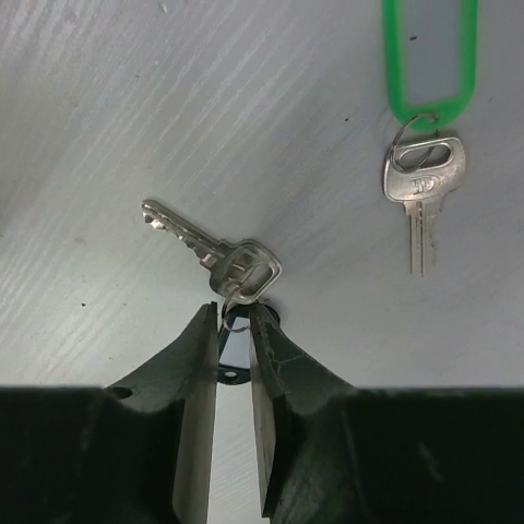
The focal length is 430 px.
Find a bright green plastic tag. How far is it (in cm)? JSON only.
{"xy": [429, 33], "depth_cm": 10.9}
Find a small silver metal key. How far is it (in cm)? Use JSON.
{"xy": [419, 188], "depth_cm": 13.4}
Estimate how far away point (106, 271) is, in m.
0.152
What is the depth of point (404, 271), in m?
0.154
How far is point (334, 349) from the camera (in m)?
0.177
